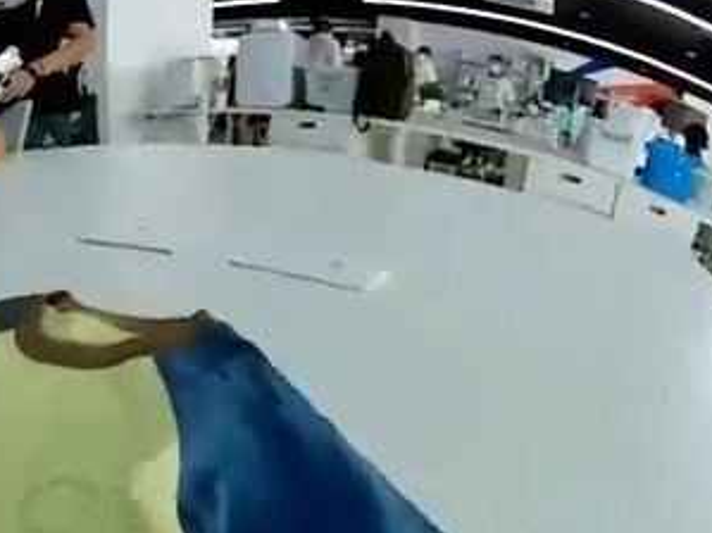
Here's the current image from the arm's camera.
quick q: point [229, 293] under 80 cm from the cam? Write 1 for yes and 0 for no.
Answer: 1
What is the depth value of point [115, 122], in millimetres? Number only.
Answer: 2573
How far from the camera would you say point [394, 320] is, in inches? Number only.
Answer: 13.1
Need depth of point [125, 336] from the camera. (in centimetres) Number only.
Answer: 26.5
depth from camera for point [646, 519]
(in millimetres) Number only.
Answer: 183
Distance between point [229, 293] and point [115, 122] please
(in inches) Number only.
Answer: 106.2
